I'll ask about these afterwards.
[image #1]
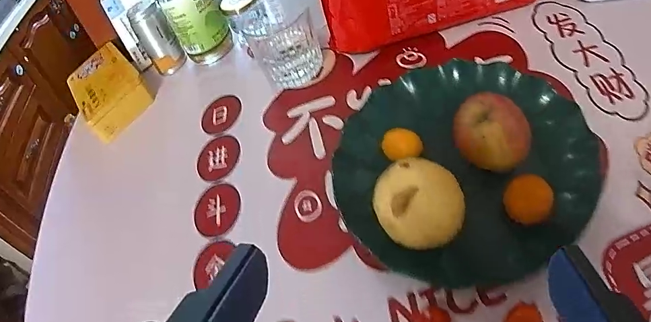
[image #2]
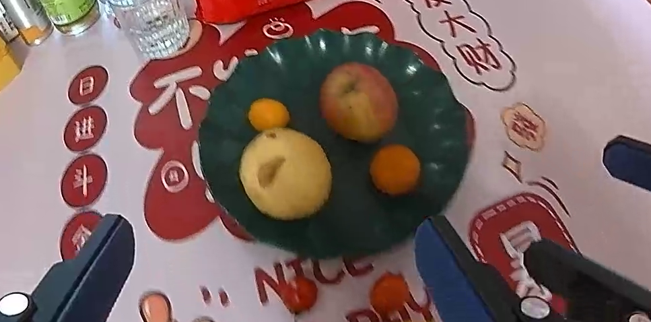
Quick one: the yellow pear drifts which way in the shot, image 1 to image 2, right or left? Left
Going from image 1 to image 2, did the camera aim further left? No
